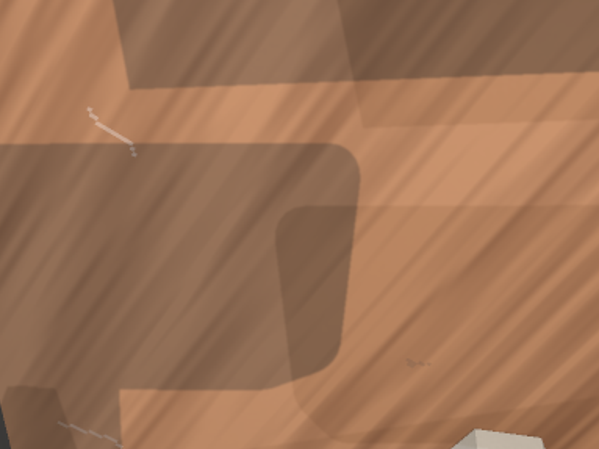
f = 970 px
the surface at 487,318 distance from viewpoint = 12.2 cm
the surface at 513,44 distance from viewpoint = 10.2 cm
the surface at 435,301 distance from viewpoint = 12.1 cm
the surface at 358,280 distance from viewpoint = 12.0 cm
